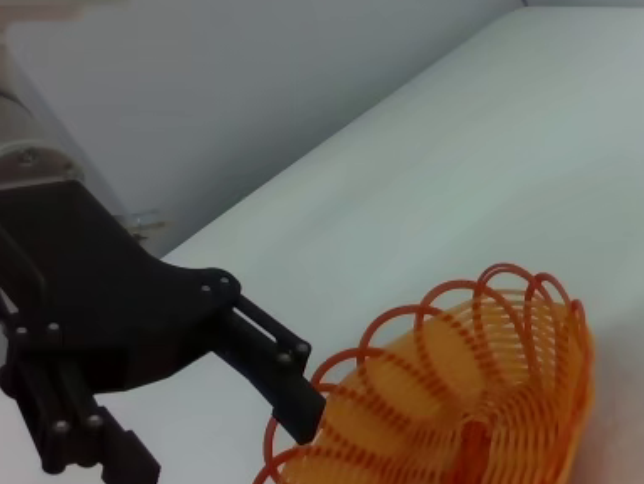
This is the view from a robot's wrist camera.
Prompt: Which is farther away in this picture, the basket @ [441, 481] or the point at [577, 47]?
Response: The point at [577, 47]

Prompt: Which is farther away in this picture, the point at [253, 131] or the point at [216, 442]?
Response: The point at [253, 131]

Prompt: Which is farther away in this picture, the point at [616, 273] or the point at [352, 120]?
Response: The point at [352, 120]

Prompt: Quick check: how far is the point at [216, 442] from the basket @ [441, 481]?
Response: 17.2 cm

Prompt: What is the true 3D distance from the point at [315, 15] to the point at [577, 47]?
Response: 22.9 cm

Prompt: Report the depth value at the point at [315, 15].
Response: 84.4 cm

